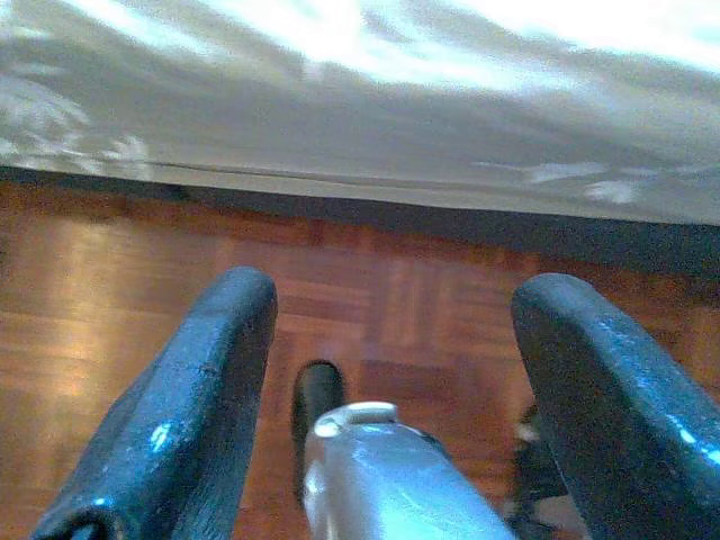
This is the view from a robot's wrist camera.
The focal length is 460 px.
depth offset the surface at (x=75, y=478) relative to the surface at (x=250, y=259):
-605 millimeters.
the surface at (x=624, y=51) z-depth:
265 millimeters.
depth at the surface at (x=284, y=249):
656 millimeters.
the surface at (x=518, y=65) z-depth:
268 millimeters.
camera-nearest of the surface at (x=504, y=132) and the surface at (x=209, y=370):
The surface at (x=209, y=370).
